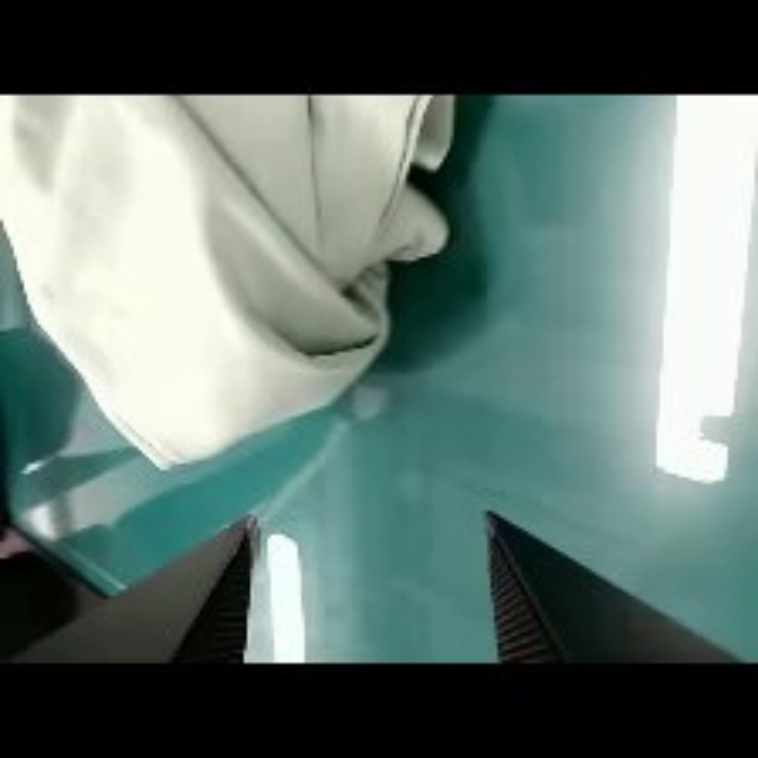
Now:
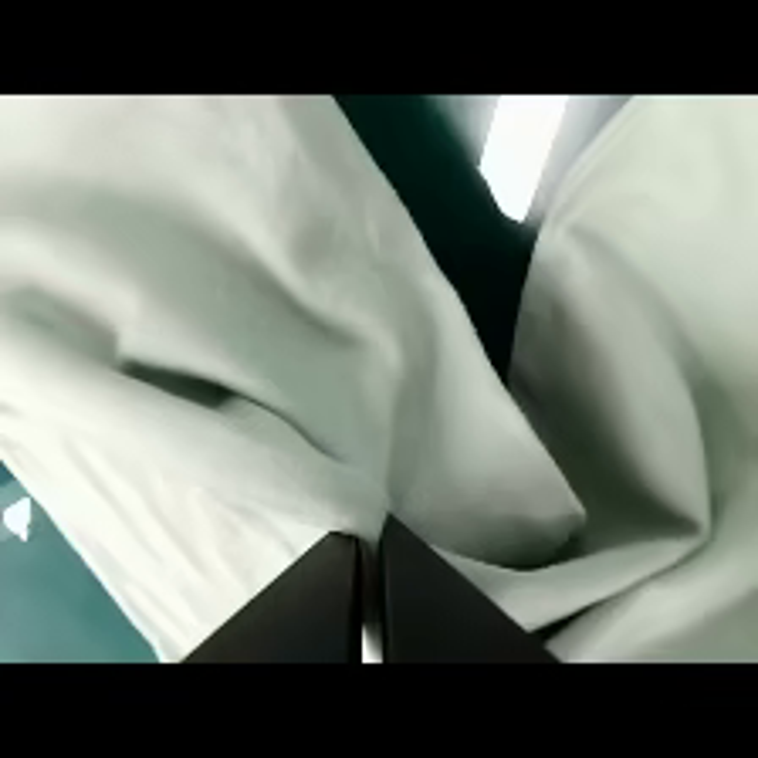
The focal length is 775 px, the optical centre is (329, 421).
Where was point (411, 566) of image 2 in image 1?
on the gripper
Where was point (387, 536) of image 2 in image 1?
on the gripper
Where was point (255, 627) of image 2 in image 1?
on the gripper
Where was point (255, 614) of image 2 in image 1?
on the gripper
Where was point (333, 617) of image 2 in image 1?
on the gripper
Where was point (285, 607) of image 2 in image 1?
on the gripper
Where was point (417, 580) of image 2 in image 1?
on the gripper
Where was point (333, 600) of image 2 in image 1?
on the gripper
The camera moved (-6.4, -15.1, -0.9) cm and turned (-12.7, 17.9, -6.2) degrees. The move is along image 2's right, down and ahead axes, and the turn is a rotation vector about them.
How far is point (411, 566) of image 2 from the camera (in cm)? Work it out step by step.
Same point in image 1: it moves with the camera, so can't triangulate
Estimated depth ~ 13.6 cm
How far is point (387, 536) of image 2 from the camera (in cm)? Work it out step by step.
Same point in image 1: it moves with the camera, so can't triangulate
Estimated depth ~ 15.3 cm
